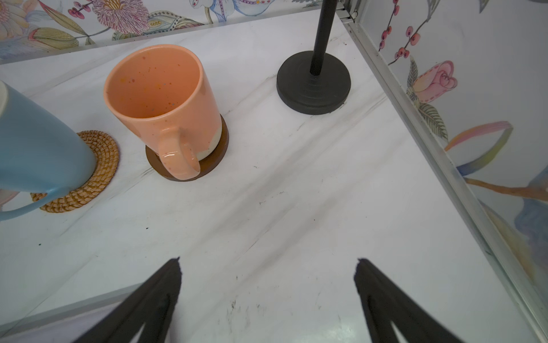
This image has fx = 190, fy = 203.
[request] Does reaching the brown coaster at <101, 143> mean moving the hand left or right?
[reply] Left.
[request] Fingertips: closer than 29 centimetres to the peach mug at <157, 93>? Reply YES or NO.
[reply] YES.
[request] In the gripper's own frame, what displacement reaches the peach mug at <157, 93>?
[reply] 13.1 centimetres left, then 5.7 centimetres up, then 17.0 centimetres forward.
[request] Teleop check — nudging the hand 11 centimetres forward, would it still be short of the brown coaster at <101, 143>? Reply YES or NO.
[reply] YES.
